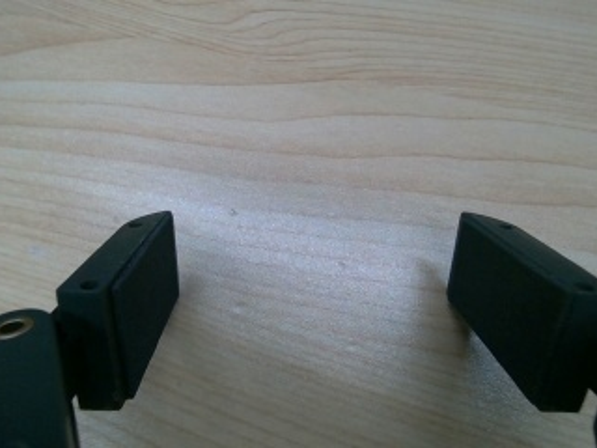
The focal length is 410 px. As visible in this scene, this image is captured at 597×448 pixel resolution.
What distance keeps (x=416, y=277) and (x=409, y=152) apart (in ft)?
0.136

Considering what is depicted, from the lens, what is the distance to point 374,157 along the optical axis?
12.8cm

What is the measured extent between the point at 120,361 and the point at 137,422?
3.7 centimetres

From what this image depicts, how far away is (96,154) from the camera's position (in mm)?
125

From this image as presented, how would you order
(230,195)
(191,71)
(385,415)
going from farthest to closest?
(191,71) > (230,195) > (385,415)

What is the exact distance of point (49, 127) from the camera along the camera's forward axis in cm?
12.9

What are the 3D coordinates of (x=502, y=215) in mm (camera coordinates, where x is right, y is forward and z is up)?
(60, 122, 2)

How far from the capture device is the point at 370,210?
0.120 metres

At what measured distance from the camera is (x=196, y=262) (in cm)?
11.1

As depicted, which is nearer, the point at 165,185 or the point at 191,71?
the point at 165,185

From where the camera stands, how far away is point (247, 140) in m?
0.129

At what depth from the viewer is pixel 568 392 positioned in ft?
0.225

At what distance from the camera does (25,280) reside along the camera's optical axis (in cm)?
10.6

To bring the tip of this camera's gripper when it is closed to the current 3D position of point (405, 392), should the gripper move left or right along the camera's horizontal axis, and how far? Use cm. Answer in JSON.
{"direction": "right", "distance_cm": 2.2}

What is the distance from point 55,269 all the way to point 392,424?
0.315ft

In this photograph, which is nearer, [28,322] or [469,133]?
[28,322]

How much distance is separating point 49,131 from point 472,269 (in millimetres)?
131

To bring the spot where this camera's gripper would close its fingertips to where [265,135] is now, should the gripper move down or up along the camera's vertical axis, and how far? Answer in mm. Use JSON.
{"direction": "up", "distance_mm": 35}

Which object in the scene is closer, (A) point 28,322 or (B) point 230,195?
(A) point 28,322

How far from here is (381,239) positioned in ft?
0.381

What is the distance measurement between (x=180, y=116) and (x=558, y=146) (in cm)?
12.4

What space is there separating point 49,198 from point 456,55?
14.6cm

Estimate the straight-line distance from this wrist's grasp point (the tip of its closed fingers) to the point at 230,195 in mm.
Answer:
30

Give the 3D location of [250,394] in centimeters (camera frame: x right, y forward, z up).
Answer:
(-1.1, 9.7, -4.1)

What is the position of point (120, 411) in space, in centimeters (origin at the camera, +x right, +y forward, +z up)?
(-4.2, 9.3, -4.4)

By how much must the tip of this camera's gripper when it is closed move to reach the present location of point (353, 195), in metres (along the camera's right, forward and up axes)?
(0.012, 0.010, 0.015)

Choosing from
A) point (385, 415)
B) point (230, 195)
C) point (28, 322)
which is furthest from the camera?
point (230, 195)
